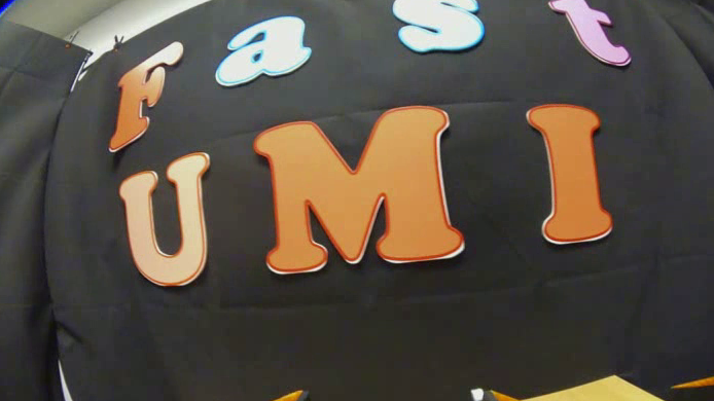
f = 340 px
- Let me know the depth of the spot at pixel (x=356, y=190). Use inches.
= 24.5
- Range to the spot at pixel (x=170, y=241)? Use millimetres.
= 701
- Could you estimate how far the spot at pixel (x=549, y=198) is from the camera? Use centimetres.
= 56.5
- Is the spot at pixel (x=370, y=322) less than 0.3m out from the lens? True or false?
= false
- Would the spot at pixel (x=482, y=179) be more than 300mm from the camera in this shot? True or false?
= true
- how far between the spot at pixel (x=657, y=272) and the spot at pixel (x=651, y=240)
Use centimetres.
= 9.1
